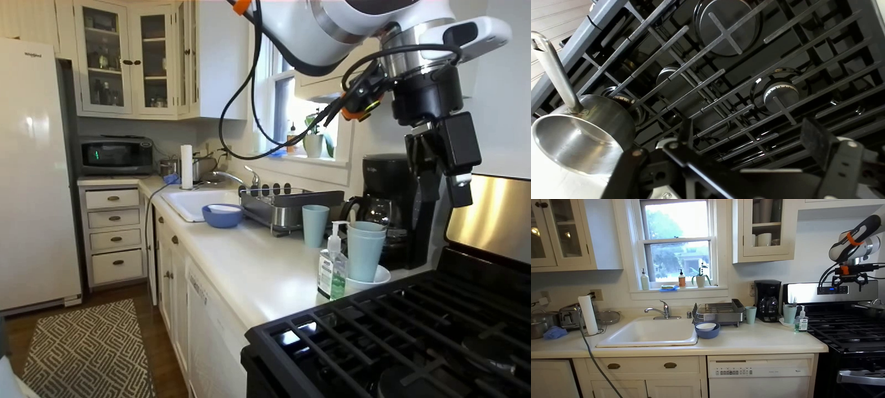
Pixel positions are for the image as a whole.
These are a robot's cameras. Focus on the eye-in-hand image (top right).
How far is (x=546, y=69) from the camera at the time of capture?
298 mm

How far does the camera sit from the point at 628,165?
0.319 ft

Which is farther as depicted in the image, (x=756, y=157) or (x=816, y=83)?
(x=756, y=157)

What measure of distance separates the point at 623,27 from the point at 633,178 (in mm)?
383

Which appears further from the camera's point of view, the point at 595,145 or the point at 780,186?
the point at 595,145

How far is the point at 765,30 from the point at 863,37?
0.158 m

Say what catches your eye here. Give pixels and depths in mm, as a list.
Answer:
- steel saucepan (611, 119): 414 mm
- black stove grates (702, 80): 423 mm

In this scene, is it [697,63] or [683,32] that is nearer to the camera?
[683,32]

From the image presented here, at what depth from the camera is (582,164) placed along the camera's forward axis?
0.466 meters

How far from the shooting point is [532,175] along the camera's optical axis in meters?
0.591

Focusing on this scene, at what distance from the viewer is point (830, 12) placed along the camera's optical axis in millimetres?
341

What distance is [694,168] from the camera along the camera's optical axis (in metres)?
0.089

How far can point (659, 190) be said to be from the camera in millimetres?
501

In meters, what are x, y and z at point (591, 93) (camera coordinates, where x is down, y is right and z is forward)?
(-0.017, -0.278, 0.480)

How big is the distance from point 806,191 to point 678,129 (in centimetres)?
44.1

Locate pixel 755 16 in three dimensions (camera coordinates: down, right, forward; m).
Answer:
(-0.153, 0.083, 0.364)

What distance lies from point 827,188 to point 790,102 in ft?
1.275

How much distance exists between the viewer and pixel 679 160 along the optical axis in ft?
0.330
